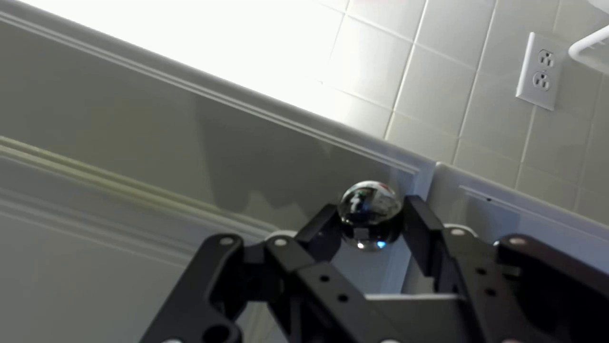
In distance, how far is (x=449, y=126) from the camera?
0.511 meters

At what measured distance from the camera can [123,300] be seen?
0.487 ft

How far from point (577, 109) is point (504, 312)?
62.2cm

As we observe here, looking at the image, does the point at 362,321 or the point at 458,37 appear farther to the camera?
the point at 458,37

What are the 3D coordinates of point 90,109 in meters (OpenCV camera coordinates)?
(-0.092, -0.027, 0.149)

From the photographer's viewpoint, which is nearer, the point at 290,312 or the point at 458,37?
the point at 290,312

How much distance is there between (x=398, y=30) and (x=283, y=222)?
44.1cm

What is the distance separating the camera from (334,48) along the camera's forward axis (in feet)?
1.608

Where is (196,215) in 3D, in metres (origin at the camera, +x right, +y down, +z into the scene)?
(-0.049, 0.019, 0.155)

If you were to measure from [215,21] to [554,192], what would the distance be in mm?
556

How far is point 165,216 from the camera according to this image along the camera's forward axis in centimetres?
15.3

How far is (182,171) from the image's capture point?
155 millimetres

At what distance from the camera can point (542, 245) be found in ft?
0.385

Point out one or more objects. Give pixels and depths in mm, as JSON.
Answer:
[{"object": "small round silver knob", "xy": [369, 203], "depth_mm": 155}, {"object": "wide white panelled door", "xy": [118, 104], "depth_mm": 151}]

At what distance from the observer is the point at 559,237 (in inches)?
7.50

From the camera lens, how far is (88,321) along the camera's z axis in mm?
145

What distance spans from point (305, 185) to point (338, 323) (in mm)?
90

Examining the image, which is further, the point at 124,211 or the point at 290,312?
the point at 124,211
